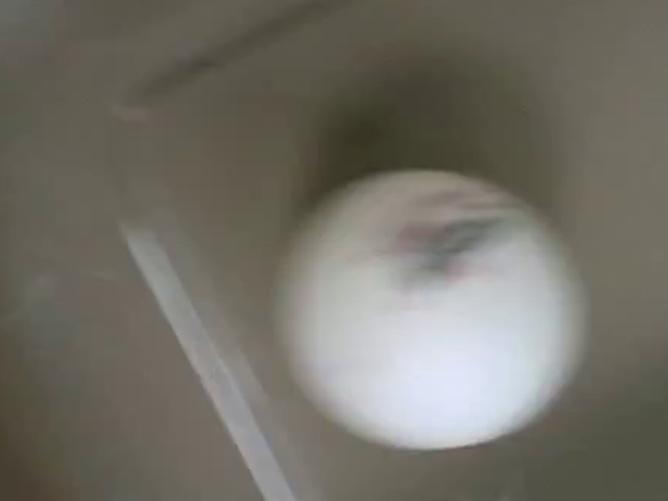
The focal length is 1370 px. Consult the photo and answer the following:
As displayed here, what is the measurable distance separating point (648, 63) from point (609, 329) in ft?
0.139

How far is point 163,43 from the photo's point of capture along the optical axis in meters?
0.206

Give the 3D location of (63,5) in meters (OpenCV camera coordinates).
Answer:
(-0.040, -0.036, 0.204)

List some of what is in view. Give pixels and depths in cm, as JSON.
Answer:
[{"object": "blurred ball", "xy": [431, 309], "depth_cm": 19.4}]

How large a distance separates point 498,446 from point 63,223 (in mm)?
78

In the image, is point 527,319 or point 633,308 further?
point 633,308

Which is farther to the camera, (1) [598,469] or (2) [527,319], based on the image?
(1) [598,469]

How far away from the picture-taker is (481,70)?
21.1 cm

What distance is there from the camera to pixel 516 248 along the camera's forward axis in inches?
7.79

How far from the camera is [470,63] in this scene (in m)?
0.210

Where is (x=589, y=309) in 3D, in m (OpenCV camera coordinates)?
(0.041, 0.009, 0.220)

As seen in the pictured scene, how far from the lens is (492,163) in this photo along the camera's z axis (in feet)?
0.700

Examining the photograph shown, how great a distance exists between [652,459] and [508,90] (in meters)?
0.065

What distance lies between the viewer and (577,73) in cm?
21.3

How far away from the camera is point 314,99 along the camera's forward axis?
0.682ft

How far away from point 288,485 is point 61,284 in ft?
0.161

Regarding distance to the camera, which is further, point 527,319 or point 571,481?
point 571,481

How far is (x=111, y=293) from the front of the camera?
213mm
